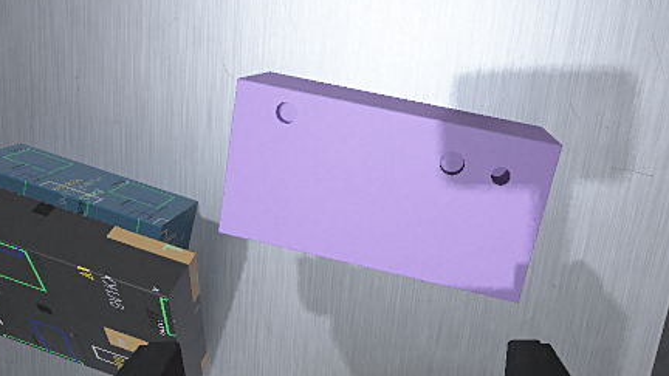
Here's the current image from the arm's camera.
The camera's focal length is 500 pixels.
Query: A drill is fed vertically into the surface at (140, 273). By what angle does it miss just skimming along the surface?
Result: approx. 29°
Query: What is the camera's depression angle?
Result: approx. 69°
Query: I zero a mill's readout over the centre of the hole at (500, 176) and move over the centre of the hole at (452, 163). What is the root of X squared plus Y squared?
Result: approx. 2 centimeters
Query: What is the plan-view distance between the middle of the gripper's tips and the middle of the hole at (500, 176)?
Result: approx. 6 centimeters
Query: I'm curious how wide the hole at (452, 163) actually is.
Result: approx. 1 centimeter
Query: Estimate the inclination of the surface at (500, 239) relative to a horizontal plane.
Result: approx. 0°
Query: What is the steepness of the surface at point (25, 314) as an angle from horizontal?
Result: approx. 29°
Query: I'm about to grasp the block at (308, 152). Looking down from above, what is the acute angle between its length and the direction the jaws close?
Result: approx. 11°
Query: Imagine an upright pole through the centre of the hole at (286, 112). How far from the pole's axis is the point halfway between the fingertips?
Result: approx. 7 centimeters
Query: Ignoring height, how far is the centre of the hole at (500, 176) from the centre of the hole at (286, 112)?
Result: approx. 10 centimeters
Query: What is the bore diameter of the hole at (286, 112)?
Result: approx. 1 centimeter
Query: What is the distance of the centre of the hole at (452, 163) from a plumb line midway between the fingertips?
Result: approx. 4 centimeters
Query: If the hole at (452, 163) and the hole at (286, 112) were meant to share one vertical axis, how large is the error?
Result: approx. 8 centimeters
